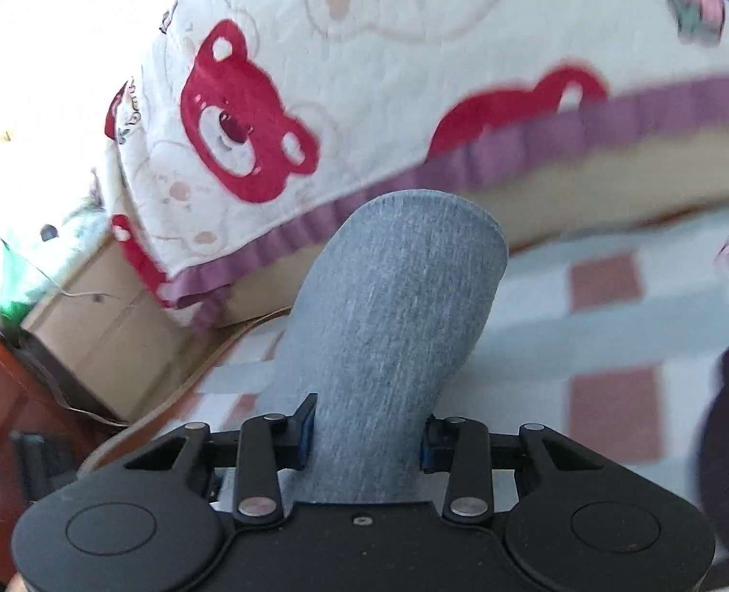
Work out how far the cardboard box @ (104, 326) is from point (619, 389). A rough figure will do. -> about 91 centimetres
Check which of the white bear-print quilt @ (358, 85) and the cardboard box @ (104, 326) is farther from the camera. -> the cardboard box
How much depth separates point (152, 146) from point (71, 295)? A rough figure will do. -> about 10 centimetres
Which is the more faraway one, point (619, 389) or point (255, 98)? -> point (255, 98)
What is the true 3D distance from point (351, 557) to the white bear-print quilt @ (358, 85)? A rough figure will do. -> about 38 centimetres
